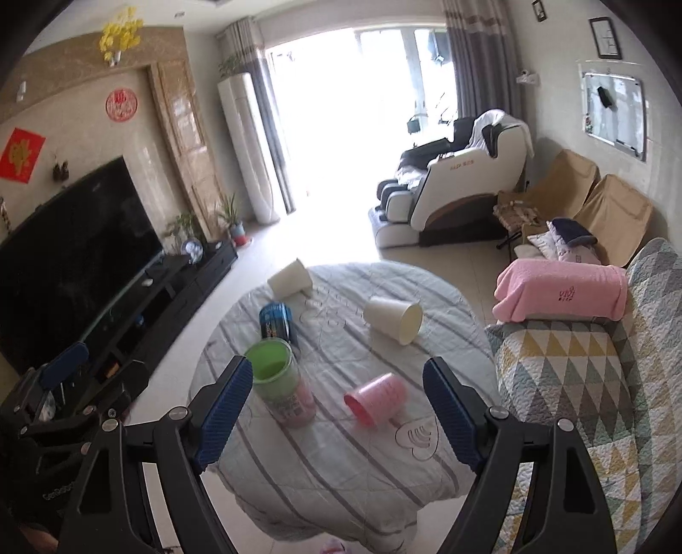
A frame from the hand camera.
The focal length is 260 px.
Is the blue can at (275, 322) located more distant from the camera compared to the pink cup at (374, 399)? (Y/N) Y
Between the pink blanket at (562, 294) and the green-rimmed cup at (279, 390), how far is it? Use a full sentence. The vector from the green-rimmed cup at (279, 390) to the pink blanket at (562, 294) has a length of 0.969 meters.
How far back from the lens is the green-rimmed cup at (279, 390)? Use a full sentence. The green-rimmed cup at (279, 390) appears at a camera distance of 0.292 meters.
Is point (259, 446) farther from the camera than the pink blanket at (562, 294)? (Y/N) N
